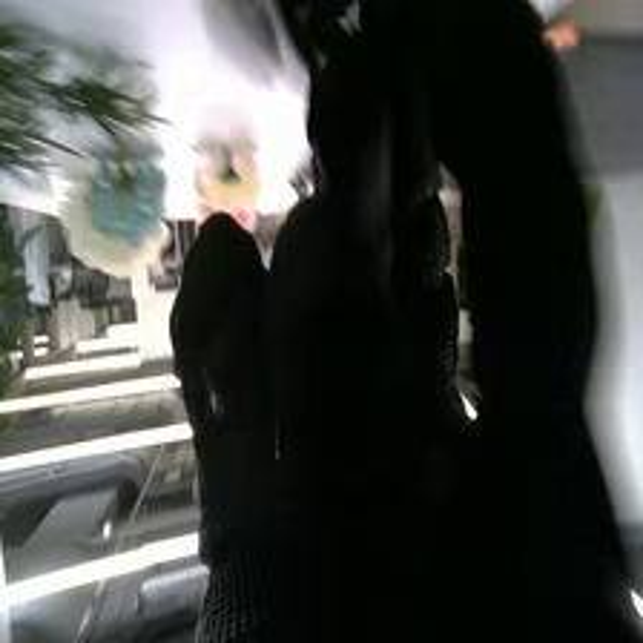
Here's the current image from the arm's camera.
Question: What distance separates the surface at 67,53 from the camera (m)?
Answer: Looks like 0.129 m.

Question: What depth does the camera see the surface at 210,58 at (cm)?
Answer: 14.6 cm.

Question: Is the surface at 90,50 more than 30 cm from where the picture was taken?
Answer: No

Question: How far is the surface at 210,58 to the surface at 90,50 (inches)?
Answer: About 1.8 in, straight-line.

